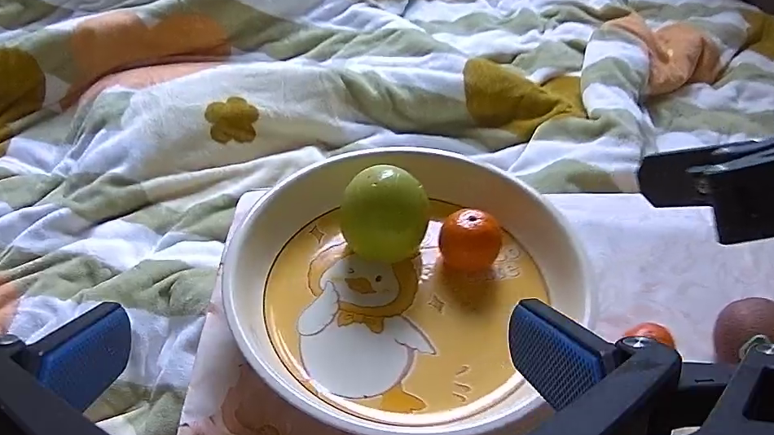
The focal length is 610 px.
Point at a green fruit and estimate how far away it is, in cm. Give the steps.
Position in the image: (384, 201)
Endpoints: (375, 261), (393, 166)
Apparent size = √((393 - 375)² + (261 - 166)²) = 97 px
True size ≈ 5.3 cm
Distance = focal length · true size / apparent size = 610 · 5.3 / 97 = 33.3 cm
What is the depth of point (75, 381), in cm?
11.1
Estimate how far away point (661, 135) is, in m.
0.751
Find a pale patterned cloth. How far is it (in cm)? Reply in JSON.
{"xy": [660, 267], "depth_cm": 33.9}
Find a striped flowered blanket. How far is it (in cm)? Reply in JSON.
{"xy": [54, 146], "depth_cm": 75.5}
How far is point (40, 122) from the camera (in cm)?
79.5
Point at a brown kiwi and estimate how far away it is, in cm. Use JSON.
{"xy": [746, 318], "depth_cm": 26.2}
